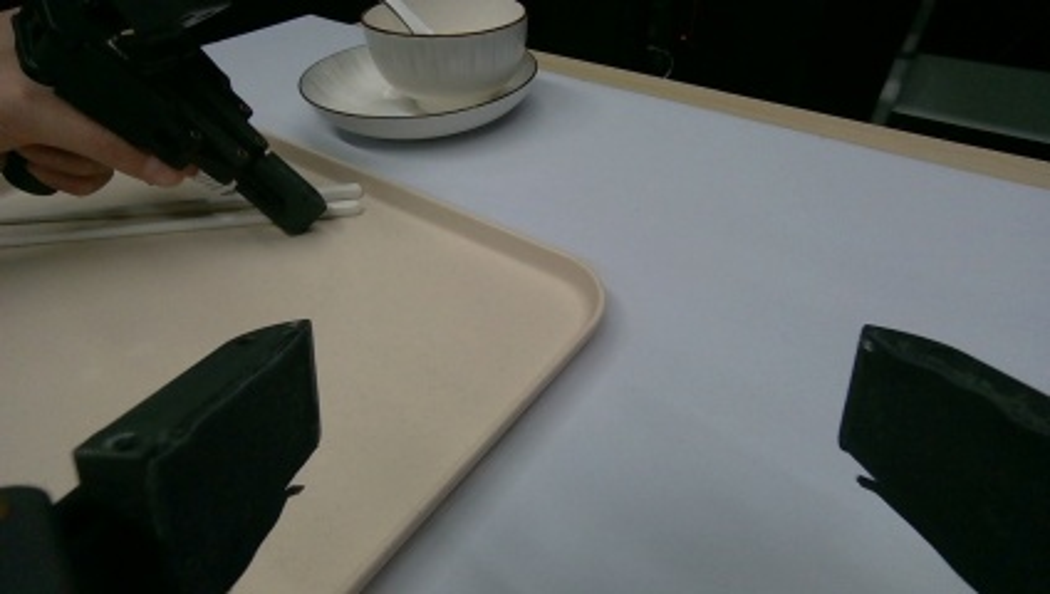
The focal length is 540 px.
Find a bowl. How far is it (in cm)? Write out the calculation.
Position in the image: (449, 68)
Edge pixels: (372, 55), (523, 55)
Size in the image = 523 - 372 = 151 px
Physical size ≈ 10.1 cm
Depth = focal length * physical size / size in the image = 540 * 10.1 / 151 = 36.1 cm
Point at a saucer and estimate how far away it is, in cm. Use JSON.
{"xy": [345, 87], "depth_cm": 41.8}
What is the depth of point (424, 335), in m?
0.235
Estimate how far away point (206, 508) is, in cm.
6.1
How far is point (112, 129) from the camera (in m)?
0.241
